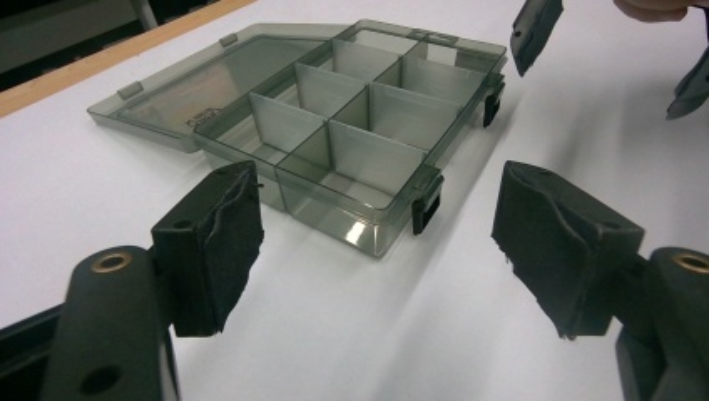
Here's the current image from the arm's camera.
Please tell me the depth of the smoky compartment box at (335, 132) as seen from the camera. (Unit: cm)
21.7 cm
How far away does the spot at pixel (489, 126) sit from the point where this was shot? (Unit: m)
0.278 m
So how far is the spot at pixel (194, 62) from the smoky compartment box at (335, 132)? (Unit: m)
0.231 m
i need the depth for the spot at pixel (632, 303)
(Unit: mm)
68 mm
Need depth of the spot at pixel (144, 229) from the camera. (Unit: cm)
21.5 cm
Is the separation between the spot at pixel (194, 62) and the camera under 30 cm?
No
